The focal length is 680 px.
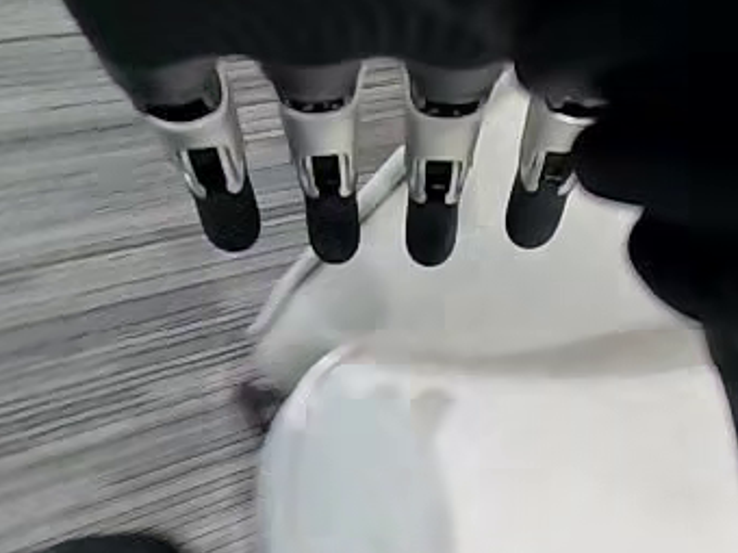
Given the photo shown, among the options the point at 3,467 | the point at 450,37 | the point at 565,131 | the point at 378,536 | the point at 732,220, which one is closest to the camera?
the point at 732,220

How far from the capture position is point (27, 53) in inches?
25.48

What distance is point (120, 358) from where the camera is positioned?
0.595 m

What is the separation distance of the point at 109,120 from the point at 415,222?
532 mm

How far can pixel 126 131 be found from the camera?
651 millimetres

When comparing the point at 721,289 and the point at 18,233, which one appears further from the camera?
the point at 18,233

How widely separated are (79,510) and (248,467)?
138 millimetres

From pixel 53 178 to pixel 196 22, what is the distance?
0.590m

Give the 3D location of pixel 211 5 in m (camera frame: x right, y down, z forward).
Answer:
(-0.017, -0.029, 0.085)

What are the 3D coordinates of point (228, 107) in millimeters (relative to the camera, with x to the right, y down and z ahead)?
(-29, -34, 155)

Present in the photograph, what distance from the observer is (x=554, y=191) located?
6.54 inches

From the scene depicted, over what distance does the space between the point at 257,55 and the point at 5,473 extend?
1.859 ft

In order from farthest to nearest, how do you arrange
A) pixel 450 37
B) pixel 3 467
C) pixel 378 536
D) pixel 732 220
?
pixel 3 467
pixel 378 536
pixel 450 37
pixel 732 220

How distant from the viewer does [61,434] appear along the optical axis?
0.567 m

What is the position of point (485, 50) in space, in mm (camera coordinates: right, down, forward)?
(13, -25, 82)

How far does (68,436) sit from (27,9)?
0.367m

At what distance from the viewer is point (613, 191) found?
0.213ft

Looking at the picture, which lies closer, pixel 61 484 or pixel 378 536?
pixel 378 536

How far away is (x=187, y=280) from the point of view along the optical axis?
0.630 m

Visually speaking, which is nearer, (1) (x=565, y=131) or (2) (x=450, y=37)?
(2) (x=450, y=37)

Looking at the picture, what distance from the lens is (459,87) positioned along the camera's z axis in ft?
0.458

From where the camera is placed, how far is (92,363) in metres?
0.589

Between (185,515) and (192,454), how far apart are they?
53mm
